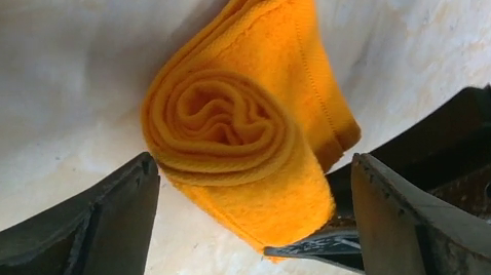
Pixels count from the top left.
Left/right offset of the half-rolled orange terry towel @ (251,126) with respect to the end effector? 1 millimetre left, roughly.
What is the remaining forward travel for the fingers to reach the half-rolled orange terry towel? Estimated 8 millimetres.
